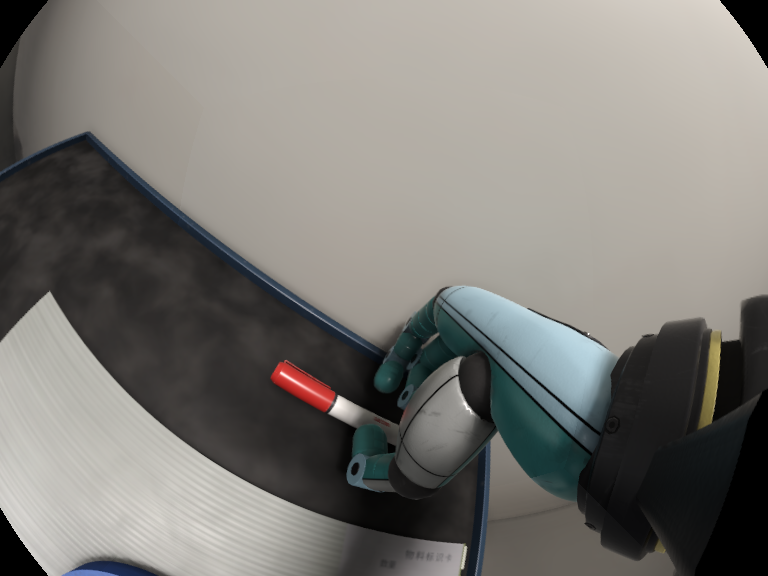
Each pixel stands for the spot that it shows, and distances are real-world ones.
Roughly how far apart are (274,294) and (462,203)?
17.5 centimetres

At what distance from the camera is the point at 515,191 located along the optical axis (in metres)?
0.144

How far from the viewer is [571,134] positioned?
0.113m

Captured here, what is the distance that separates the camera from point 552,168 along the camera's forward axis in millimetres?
129

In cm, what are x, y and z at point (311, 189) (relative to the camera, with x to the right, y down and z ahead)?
(-5.1, -6.9, 17.3)

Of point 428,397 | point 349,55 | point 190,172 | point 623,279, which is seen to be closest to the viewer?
point 428,397

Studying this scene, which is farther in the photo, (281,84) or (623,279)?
(623,279)

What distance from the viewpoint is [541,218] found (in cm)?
14.9

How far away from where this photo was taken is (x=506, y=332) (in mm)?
80

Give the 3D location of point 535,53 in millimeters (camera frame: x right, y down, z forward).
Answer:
(86, -133, 92)

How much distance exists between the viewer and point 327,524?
0.123 metres

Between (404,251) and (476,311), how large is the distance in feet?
0.309

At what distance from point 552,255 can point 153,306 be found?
297 millimetres

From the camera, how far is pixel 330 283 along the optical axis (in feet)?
0.711

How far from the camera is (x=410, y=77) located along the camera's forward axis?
0.119m

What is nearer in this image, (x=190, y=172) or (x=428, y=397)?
(x=428, y=397)

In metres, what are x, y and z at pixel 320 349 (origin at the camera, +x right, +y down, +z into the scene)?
(-0.055, 0.053, 0.222)

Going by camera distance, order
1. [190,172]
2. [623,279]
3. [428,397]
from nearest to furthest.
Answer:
1. [428,397]
2. [623,279]
3. [190,172]

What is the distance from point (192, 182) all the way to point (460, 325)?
0.249m

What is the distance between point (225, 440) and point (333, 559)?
0.106 meters

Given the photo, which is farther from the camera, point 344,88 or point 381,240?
point 381,240

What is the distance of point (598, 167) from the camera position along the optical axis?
11.8 centimetres

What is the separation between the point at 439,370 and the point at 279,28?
0.221 metres
